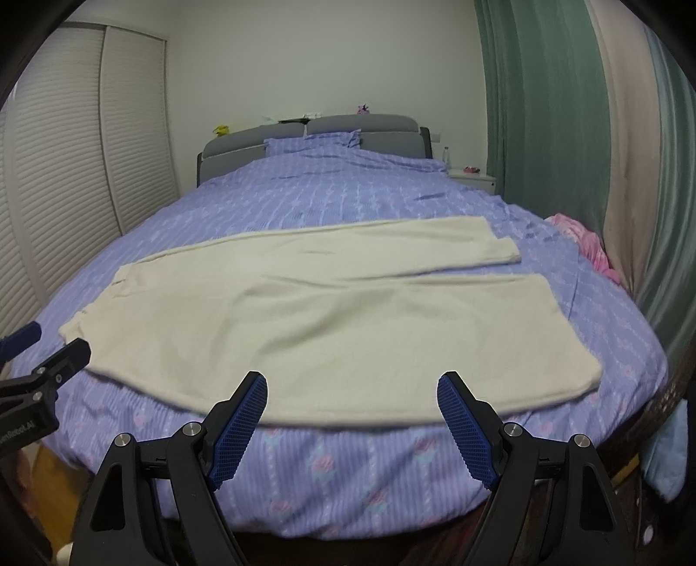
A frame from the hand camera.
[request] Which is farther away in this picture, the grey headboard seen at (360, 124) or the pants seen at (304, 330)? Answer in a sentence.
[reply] The grey headboard is further away.
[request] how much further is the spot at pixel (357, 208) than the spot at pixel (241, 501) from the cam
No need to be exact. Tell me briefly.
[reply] by 52 cm
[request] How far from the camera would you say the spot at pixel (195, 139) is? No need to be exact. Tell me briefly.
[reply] About 184 cm from the camera.
